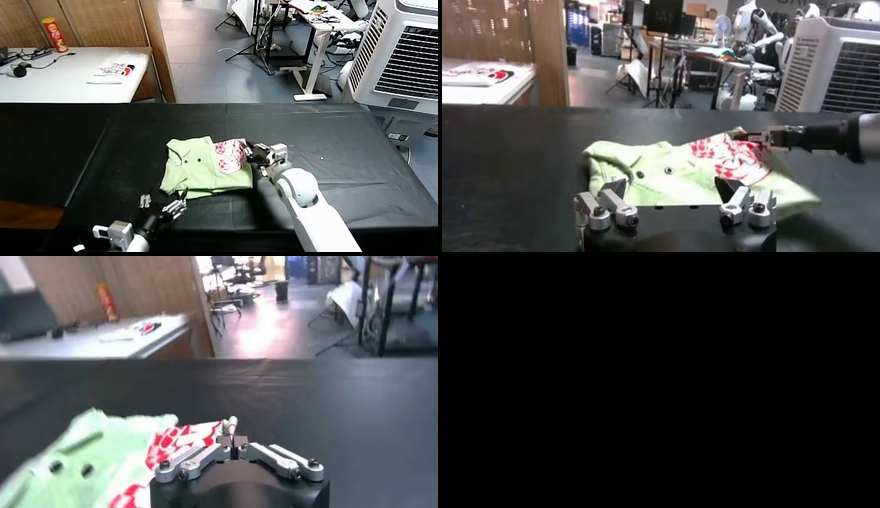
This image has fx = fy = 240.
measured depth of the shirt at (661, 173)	14.4 in
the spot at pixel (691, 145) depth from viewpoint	17.7 in
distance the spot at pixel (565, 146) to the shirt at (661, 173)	8.6 in
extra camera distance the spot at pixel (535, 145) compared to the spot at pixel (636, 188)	5.0 in
